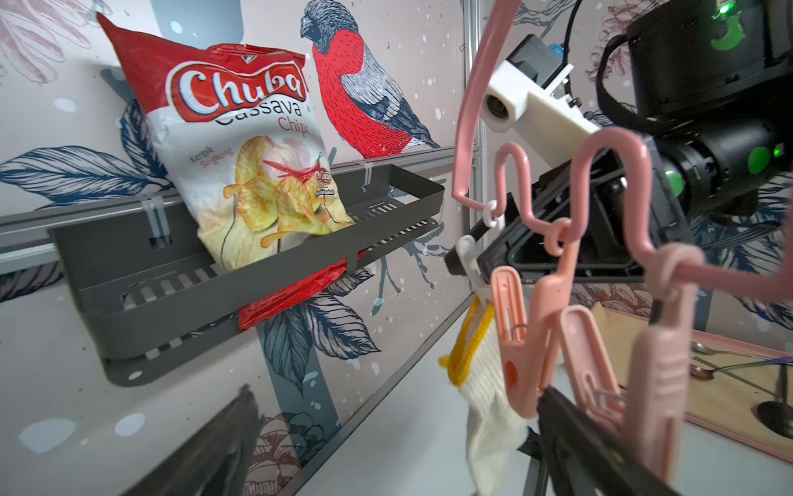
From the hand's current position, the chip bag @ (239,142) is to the left.
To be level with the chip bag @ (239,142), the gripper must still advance 7.7 inches.
